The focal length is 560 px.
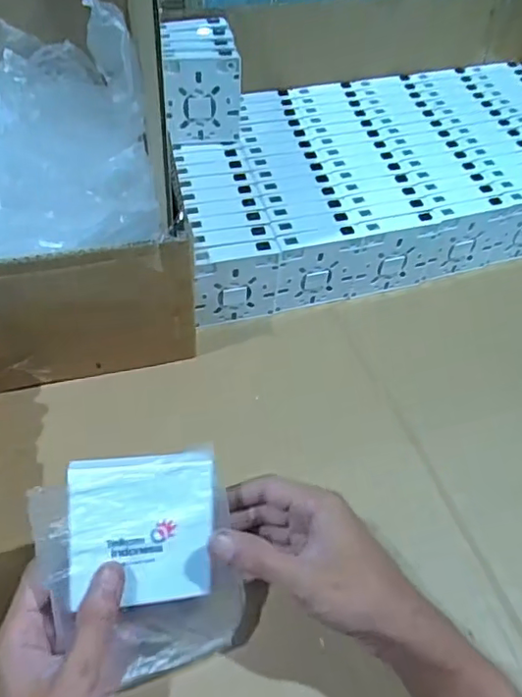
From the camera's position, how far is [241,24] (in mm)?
634

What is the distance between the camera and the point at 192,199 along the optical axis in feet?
1.843

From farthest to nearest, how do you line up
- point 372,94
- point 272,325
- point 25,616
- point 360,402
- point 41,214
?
1. point 372,94
2. point 272,325
3. point 360,402
4. point 41,214
5. point 25,616

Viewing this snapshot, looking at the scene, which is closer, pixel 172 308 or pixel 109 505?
pixel 109 505

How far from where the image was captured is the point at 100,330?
49.2 cm

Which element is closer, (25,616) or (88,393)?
(25,616)

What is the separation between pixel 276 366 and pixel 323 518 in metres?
0.221

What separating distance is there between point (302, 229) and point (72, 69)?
0.960 feet

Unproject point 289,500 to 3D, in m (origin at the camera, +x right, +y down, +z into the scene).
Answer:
(0.019, 0.099, 0.369)

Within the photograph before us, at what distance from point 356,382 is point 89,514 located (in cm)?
29.3

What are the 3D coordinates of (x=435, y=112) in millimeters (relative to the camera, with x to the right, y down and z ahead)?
(214, -290, 691)

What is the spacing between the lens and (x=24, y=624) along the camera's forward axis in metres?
0.327

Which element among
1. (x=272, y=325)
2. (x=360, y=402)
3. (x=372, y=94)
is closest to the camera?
(x=360, y=402)

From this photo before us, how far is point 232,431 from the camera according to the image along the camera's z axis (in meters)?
0.499

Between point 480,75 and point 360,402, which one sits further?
point 480,75

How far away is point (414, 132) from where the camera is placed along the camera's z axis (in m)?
0.662

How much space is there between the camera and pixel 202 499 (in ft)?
1.133

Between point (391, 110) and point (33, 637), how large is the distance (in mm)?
650

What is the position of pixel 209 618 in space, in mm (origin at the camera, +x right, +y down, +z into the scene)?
(-33, 175, 365)

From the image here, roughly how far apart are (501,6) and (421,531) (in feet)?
2.181

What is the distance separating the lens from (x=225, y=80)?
0.577 meters

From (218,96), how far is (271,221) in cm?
15.4

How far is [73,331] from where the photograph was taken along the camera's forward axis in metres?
0.487
